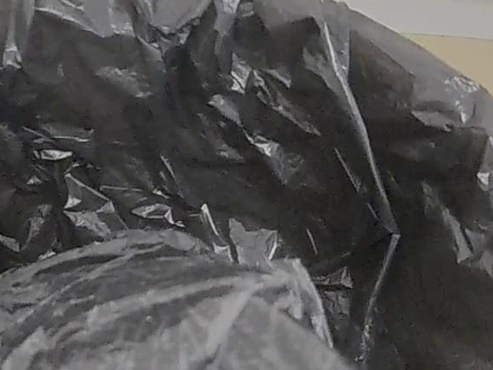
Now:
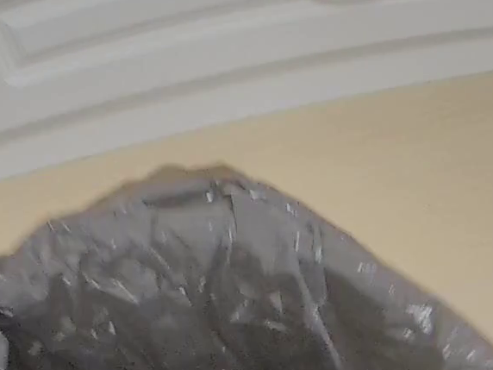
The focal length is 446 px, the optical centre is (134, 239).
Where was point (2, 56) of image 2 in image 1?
out of view
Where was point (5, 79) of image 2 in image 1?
out of view
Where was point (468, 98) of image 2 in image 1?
[478, 60]
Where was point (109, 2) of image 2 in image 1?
out of view
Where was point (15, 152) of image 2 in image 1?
hidden
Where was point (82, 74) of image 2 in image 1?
out of view
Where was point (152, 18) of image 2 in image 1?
out of view
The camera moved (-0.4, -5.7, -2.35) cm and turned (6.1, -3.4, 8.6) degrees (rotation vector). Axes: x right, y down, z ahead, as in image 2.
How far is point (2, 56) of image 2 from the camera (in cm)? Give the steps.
Match in image 1: out of view, so can't triangulate
Depth ≈ 38.1 cm
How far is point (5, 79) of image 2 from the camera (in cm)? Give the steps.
Match in image 1: out of view, so can't triangulate
Depth ≈ 40.1 cm
